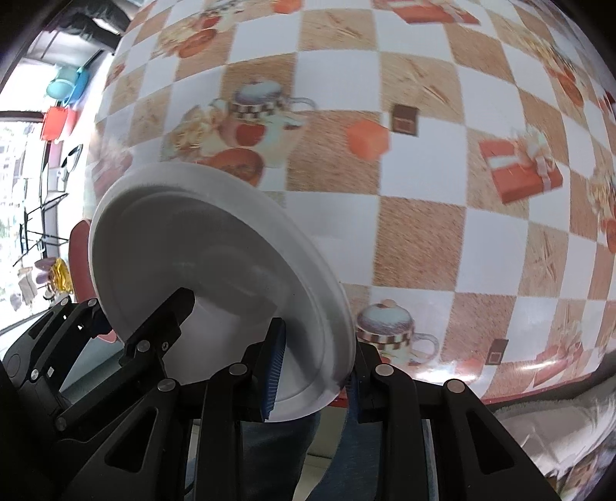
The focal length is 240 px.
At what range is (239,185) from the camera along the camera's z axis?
2.51 inches

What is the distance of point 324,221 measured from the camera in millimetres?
156

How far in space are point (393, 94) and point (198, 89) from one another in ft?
0.536

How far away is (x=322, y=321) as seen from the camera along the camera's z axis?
0.073m

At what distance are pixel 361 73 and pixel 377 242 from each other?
0.412ft

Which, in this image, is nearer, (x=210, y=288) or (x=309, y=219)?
(x=210, y=288)

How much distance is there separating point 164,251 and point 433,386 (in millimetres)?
137

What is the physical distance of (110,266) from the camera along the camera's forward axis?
0.088 metres

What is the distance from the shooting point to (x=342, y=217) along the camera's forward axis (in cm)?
15.3

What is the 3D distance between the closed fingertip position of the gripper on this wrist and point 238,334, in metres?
0.045

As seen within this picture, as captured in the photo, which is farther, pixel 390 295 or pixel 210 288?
pixel 390 295

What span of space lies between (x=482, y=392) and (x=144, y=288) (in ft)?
0.915

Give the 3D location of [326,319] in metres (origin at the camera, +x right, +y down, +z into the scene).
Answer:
(0.005, 0.017, 0.072)

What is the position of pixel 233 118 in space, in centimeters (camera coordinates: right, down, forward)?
(-6.1, -11.3, 15.2)

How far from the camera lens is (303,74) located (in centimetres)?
13.6

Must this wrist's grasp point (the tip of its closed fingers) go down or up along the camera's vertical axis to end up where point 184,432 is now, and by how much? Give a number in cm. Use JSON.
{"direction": "down", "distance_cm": 1.9}

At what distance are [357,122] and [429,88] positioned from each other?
64mm

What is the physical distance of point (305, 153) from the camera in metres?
0.149

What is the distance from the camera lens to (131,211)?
0.081 meters

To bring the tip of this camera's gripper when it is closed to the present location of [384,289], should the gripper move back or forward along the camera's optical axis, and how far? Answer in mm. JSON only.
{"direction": "forward", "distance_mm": 27}

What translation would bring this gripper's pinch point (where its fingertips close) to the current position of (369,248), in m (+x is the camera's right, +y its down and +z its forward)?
(0.037, -0.047, 0.024)

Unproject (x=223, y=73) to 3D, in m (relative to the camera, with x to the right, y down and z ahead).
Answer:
(-0.076, -0.163, 0.145)

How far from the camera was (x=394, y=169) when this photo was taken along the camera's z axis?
0.140 m

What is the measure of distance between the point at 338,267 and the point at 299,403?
92mm
